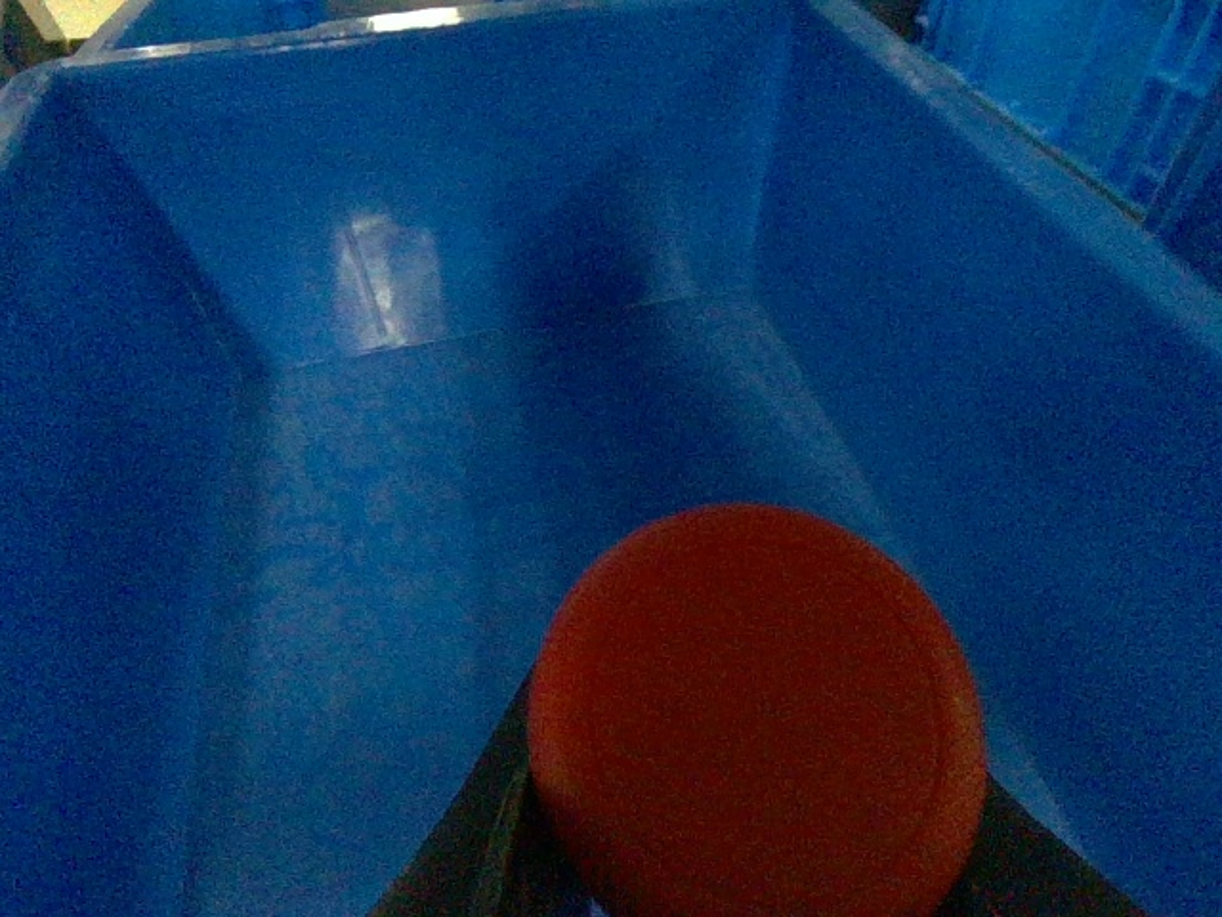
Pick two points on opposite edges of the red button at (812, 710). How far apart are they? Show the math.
Real span: about 4.0 cm
Edges: (527, 710), (980, 710)
Apparent span = 980 - 527 = 453 px
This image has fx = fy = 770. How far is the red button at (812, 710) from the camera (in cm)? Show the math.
Depth = focal length * real span / apparent span = 770 * 4.0 / 453 = 6.8 cm
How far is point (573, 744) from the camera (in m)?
0.065
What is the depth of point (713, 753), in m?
0.063
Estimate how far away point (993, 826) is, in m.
0.065
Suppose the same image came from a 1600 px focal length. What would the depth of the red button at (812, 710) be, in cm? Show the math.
Depth = focal length * real span / apparent span = 1600 * 4.0 / 453 = 14.1 cm
